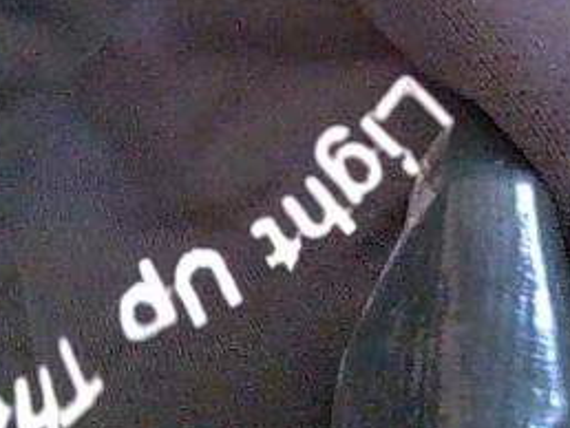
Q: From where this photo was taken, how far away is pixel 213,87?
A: about 17.9 cm
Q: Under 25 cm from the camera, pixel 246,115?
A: yes
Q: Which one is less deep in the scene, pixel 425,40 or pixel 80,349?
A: pixel 425,40
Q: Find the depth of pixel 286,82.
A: about 15.6 cm
